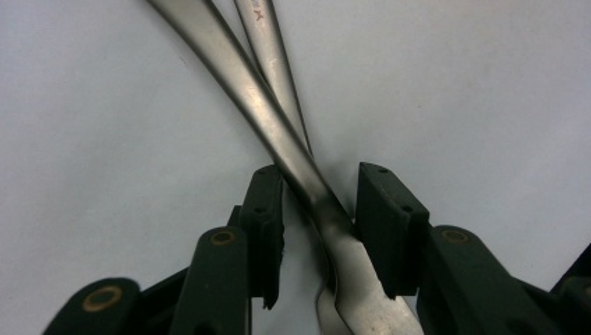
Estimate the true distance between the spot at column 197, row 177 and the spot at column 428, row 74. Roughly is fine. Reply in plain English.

About 9 centimeters apart.

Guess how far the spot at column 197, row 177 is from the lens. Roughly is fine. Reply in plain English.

11 centimeters or so.

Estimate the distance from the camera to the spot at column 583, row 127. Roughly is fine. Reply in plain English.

About 12 centimeters.

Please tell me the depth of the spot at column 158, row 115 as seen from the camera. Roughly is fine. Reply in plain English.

Roughly 10 centimeters.

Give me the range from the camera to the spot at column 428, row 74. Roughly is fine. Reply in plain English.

11 centimeters.

